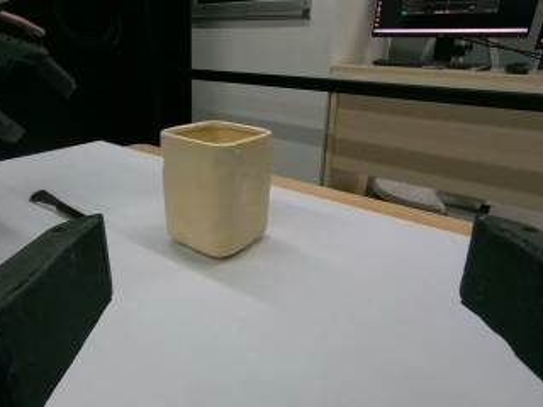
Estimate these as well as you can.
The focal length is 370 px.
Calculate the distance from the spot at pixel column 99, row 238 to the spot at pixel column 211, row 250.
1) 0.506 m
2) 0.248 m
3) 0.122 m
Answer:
2) 0.248 m
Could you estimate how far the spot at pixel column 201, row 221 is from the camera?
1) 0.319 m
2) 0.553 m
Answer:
1) 0.319 m
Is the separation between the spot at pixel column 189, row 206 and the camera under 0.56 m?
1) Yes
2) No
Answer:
1) Yes
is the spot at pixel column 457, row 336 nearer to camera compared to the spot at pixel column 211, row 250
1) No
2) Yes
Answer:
2) Yes
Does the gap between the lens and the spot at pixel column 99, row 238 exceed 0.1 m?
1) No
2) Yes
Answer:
1) No
